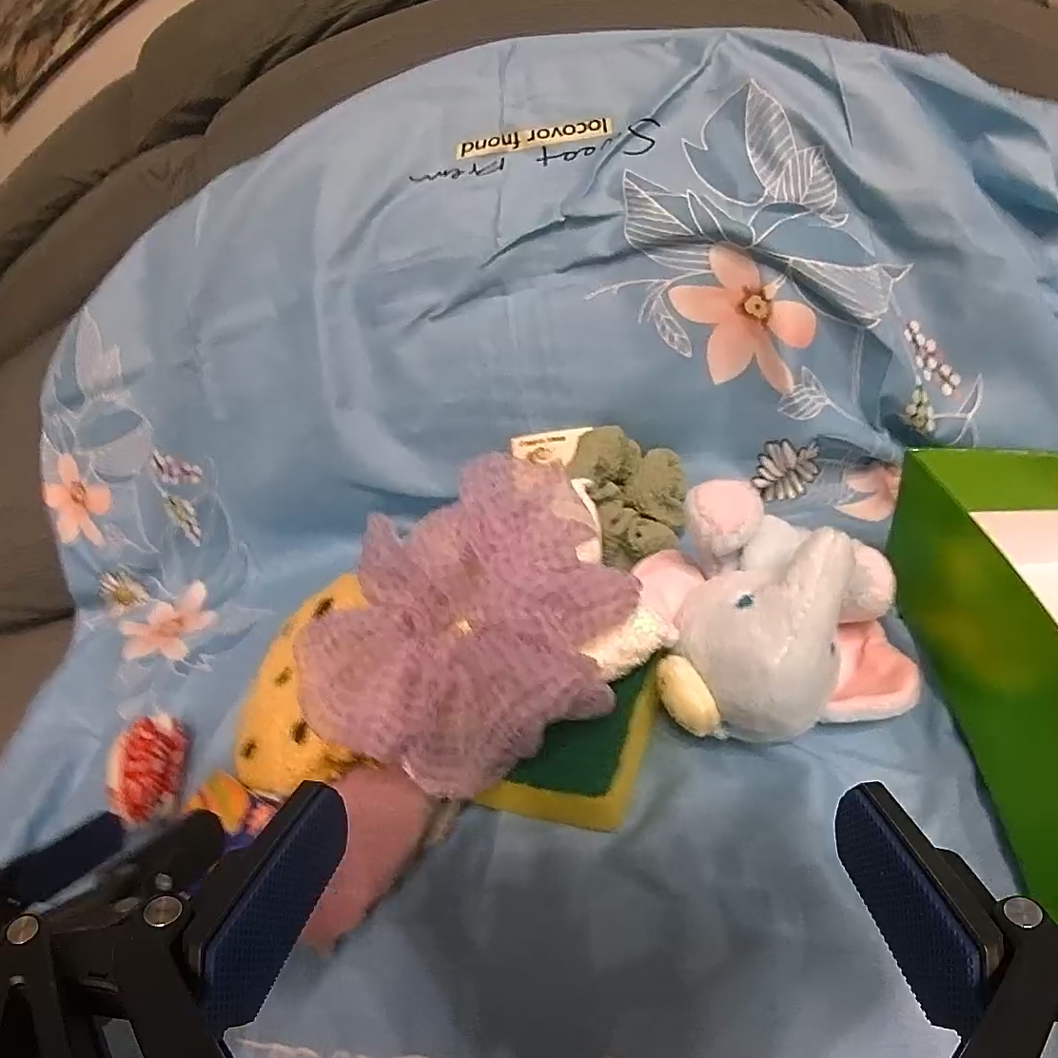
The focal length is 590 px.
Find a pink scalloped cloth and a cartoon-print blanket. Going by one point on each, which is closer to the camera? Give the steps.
Pink scalloped cloth: pixel (444, 680), depth: about 18.5 cm
Cartoon-print blanket: pixel (814, 255), depth: about 27.6 cm
Compare the depths: 18.5 < 27.6
Closer: pink scalloped cloth
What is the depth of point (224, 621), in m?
0.395
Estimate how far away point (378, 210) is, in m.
0.306
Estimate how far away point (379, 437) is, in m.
0.366
